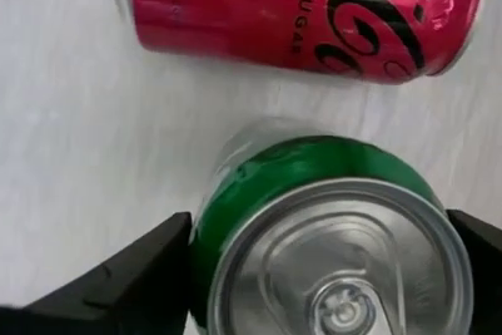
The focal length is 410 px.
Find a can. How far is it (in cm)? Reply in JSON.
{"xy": [331, 275], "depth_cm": 8.0}
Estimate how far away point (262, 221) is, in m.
0.078
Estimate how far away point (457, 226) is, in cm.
9.7
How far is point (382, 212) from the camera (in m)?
0.081
